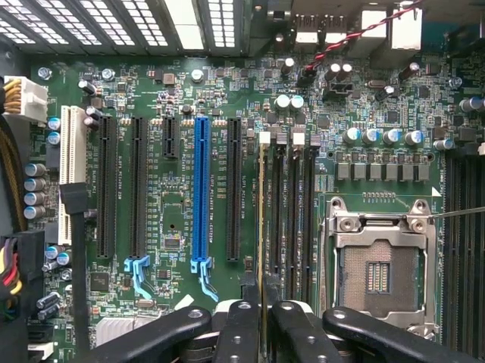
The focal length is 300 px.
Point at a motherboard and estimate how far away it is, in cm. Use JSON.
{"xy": [228, 170], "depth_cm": 19.2}
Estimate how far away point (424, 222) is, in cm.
19.1
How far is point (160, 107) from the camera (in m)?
0.197
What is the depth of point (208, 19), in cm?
15.5
